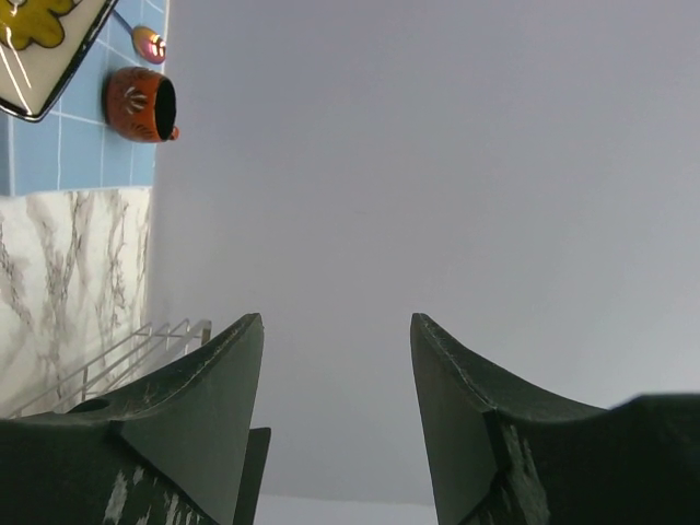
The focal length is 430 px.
the brown cup near (139,95) approach-axis distance ahead of gripper: 35 cm
the square cream floral plate near (47,35) offset from gripper (L/R): Left: 16 cm
sideways offset of the brown cup near (139,95) from fingertips: Left: 22 cm
range to the square cream floral plate near (47,35): 23 cm
